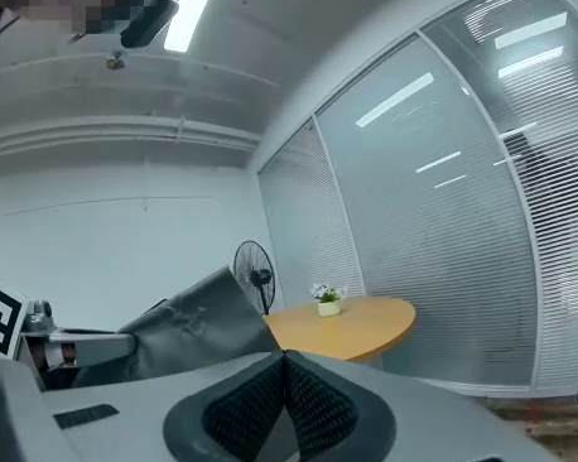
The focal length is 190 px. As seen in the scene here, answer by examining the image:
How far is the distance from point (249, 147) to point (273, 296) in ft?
6.32

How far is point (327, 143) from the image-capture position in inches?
62.30

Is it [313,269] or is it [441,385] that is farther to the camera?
[313,269]

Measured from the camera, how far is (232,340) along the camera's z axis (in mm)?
213

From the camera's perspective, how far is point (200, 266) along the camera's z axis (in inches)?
76.56

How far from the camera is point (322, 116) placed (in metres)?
1.61

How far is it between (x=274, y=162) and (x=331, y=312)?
1812mm

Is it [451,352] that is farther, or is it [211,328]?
[451,352]

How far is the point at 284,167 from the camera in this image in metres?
2.06

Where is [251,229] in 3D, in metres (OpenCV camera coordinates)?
(-0.476, -0.029, 2.414)

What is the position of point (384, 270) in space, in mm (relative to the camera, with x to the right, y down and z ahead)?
(665, 264, 1222)

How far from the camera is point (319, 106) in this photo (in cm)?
159.8

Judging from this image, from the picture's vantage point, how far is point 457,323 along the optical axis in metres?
0.82

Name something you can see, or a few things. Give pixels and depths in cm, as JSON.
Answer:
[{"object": "bag", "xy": [188, 318], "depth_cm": 20.2}]

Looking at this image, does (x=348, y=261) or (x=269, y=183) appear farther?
(x=269, y=183)

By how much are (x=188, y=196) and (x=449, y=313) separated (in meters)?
2.65

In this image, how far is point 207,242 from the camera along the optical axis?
6.785 ft

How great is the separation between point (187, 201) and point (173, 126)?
0.84 metres
